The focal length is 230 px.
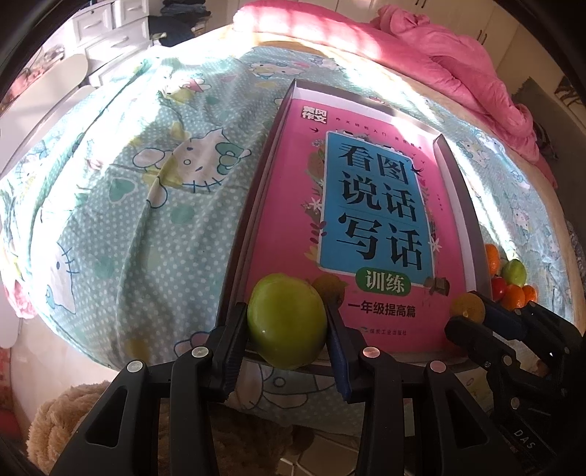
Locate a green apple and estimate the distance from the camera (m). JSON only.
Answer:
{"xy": [288, 320], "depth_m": 0.094}

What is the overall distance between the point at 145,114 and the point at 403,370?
336mm

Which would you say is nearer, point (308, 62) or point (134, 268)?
point (134, 268)

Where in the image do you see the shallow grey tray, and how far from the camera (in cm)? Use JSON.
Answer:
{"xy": [253, 208], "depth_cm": 15.9}

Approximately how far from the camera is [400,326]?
151mm

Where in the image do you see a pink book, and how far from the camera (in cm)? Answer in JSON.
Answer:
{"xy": [370, 204], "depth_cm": 19.0}

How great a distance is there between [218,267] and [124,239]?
7.9 centimetres

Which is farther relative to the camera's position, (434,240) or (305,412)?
(434,240)

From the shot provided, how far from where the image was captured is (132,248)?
137mm

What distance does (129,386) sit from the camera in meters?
0.051

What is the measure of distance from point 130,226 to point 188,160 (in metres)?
0.084

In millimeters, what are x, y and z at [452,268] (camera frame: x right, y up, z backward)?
(163, -17, -182)

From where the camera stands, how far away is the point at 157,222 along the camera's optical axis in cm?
15.5

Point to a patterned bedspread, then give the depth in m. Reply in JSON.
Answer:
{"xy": [146, 204], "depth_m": 0.151}

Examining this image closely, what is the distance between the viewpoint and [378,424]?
1.74 inches

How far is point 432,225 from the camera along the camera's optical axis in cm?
19.6

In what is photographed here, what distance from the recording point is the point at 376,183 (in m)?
0.204

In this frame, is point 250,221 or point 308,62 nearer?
point 250,221

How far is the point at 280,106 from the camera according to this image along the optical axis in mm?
193

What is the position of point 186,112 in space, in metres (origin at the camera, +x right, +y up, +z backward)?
(-0.124, 0.168, -0.216)

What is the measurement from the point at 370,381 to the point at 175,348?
12.6cm
